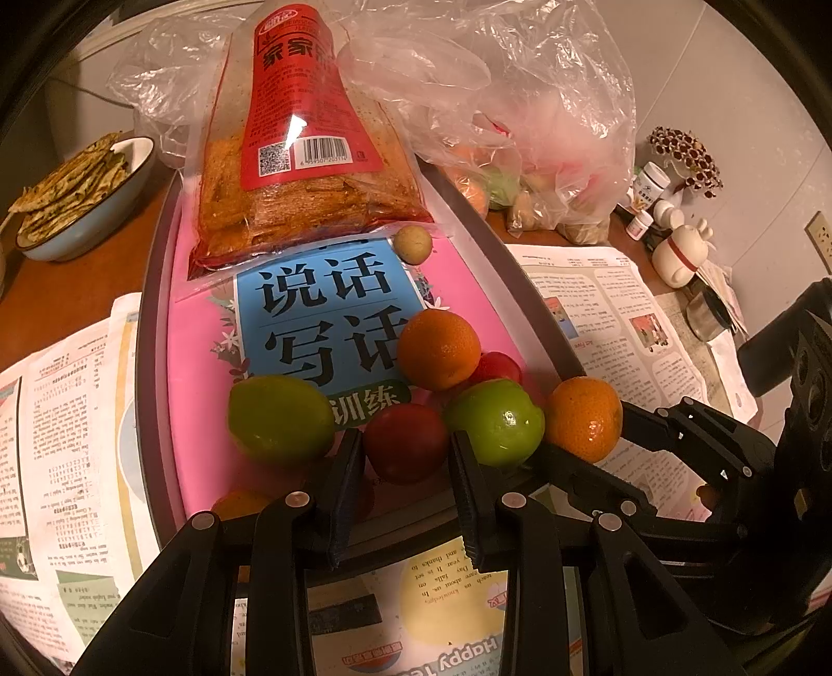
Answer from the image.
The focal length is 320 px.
Comparing the red fruit at [405, 437] and the snack bag at [304, 160], the more distant object is the snack bag.
The breadth of the red fruit at [405, 437] is about 0.030 m.
